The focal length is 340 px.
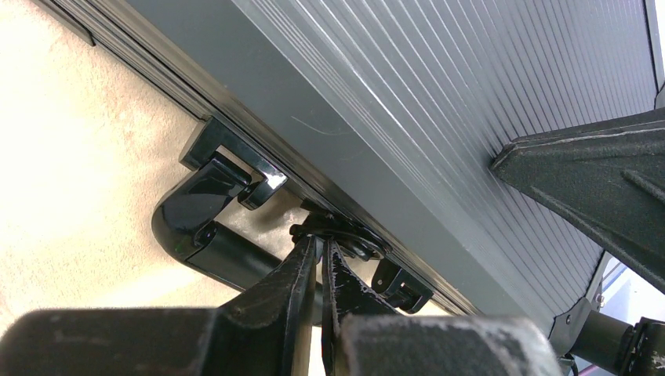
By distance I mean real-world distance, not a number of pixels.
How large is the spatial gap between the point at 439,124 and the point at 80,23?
127mm

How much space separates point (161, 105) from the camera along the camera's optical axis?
148 millimetres

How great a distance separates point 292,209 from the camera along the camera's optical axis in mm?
194

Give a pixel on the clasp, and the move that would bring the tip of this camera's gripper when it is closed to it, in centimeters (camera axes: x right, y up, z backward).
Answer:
(339,233), offset (0.8, 0.5, 0.3)

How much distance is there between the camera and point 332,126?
0.282 ft

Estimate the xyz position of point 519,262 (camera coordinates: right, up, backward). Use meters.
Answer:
(0.083, -0.033, -0.153)

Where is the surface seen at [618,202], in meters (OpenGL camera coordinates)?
(0.092, -0.004, -0.110)

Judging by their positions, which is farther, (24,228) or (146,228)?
(146,228)

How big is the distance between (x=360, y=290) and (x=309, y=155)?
38mm

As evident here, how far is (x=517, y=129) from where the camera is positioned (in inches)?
5.24

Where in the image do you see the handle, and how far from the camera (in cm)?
(205,229), 14.5 cm

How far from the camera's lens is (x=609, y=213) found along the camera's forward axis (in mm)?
113

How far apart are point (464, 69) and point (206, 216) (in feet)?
0.361

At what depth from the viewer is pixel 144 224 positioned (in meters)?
0.153

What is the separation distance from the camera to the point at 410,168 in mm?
102

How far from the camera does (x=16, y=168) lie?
0.125 m

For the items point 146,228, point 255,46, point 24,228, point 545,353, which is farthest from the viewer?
point 146,228

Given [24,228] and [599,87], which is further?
[599,87]

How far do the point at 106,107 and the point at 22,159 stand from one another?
34 mm
